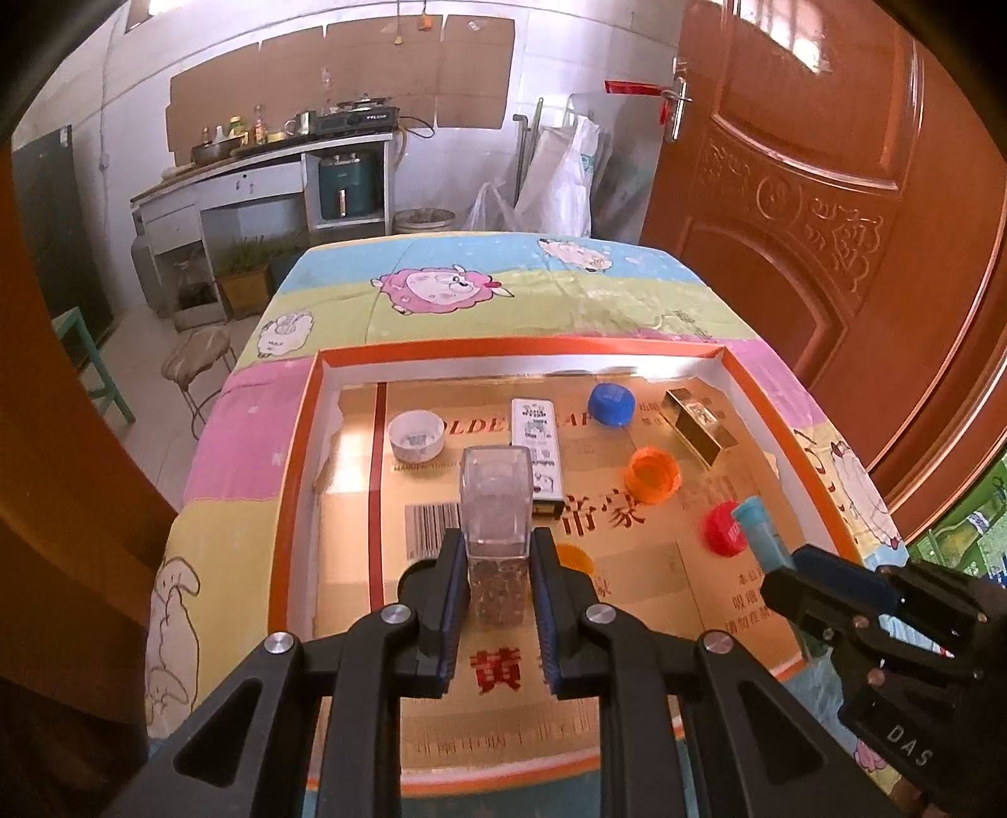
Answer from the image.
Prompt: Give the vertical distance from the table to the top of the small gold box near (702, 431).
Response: 22 mm

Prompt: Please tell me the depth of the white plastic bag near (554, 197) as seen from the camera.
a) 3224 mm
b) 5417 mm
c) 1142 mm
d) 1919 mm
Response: c

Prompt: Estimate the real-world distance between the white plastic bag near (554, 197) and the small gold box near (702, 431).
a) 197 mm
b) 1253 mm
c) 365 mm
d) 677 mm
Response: b

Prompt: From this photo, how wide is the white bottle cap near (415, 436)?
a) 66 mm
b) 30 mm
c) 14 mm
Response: b

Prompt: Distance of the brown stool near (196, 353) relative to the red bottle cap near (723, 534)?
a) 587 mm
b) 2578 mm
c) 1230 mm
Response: c

